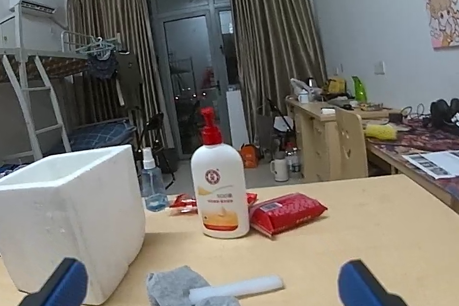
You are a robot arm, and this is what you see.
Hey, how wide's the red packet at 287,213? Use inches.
approximately 2.2 inches
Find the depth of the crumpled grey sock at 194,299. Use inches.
approximately 12.3 inches
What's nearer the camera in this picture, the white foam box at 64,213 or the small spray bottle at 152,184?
the white foam box
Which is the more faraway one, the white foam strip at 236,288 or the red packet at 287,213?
the red packet
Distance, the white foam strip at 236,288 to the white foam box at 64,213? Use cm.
approximately 20.4 centimeters
